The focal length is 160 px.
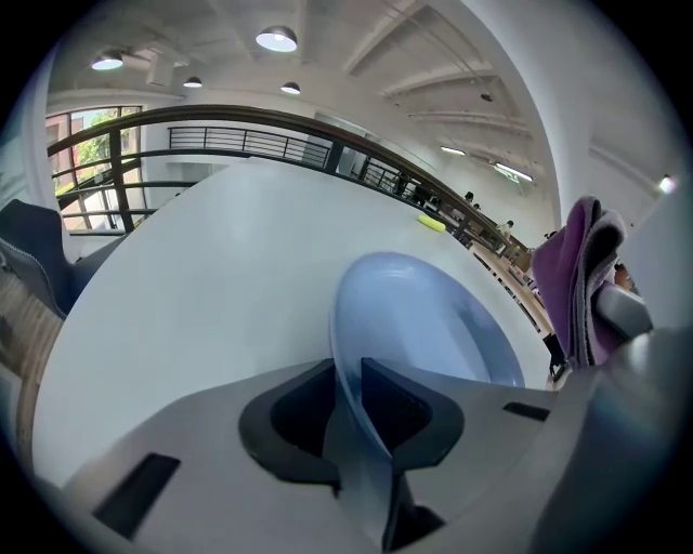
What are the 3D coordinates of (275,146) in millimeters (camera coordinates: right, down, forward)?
(-2517, -4772, 4669)

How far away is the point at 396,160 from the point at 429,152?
23.176 feet

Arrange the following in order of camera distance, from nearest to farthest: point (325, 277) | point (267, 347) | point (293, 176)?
point (267, 347), point (325, 277), point (293, 176)

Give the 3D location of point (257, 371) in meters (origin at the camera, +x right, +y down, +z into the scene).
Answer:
(-0.064, 0.067, 0.100)

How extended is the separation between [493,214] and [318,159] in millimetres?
6790

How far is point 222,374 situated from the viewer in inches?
3.46

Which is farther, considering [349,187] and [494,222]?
[494,222]

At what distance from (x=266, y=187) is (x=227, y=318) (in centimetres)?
35.6

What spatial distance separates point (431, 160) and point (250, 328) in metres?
8.213

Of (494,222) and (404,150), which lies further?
(404,150)

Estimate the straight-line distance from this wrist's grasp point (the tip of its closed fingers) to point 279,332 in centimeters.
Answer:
6.6

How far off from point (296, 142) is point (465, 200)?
20.423ft

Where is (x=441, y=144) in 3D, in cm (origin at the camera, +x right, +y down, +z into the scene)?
(394.7, -558.9, 506.6)

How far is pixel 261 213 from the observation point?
9.94 inches

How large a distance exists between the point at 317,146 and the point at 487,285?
6.892 metres

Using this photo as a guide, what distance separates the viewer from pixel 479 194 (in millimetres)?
4583

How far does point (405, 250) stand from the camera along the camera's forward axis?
0.356 metres

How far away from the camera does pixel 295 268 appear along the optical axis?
0.190 m

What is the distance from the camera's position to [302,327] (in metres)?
0.140

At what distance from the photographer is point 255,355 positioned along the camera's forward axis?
108 millimetres

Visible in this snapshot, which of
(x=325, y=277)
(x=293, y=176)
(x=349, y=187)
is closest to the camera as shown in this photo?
(x=325, y=277)

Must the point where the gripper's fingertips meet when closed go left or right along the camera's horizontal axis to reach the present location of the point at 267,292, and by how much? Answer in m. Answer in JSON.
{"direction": "left", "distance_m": 0.084}

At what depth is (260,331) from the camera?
12.2 centimetres

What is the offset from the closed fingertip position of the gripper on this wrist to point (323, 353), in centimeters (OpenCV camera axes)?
(-2.7, 0.9, 2.1)

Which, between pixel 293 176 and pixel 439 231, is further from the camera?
pixel 439 231

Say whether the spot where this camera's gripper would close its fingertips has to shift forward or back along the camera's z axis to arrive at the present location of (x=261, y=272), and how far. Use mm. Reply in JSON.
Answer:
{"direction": "forward", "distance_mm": 56}

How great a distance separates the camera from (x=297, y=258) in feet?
0.673
